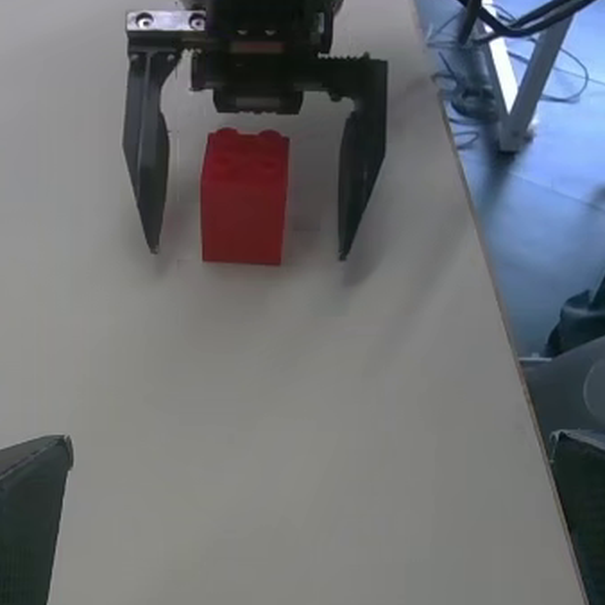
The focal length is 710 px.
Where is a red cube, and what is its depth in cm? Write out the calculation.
Location: (244, 165)
Edges: (241, 262), (246, 135)
Span in the image = sqrt((246 - 241)^2 + (262 - 135)^2) = 127 px
True span ≈ 4.9 cm
Depth = focal length * true span / span in the image = 710 * 4.9 / 127 = 27.4 cm
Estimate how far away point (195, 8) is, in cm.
26.1
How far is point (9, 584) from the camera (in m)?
0.076
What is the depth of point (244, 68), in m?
0.262
